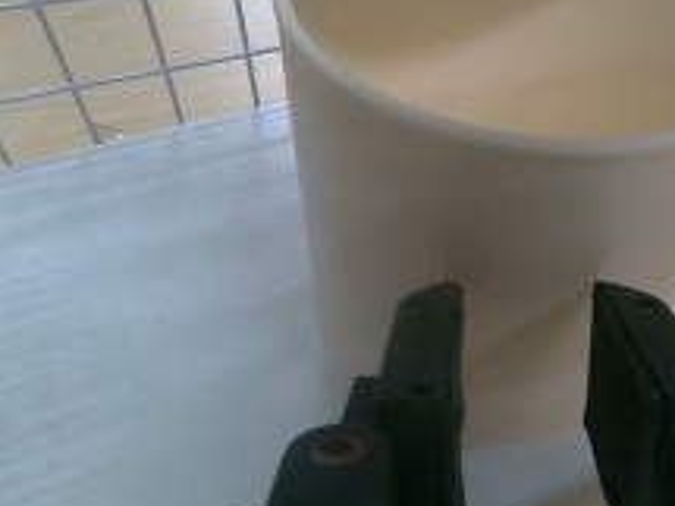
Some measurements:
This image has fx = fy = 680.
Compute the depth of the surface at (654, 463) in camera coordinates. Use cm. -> 6.8
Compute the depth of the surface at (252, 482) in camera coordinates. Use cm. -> 15.2
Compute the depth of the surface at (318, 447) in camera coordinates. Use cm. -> 7.1
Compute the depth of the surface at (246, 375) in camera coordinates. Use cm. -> 17.0
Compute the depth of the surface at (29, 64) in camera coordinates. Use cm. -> 28.5
